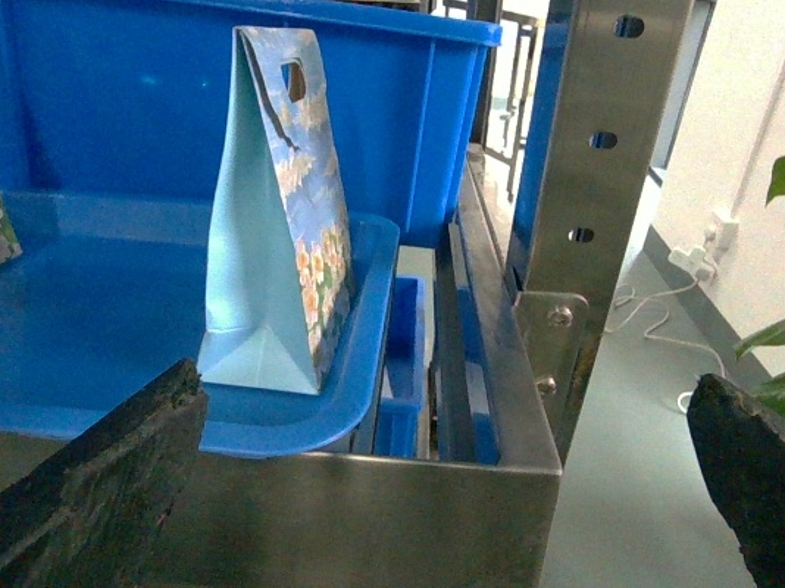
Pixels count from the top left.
Given the bag at (282, 221) and the perforated steel post at (619, 103), the closer one to the gripper is the bag.
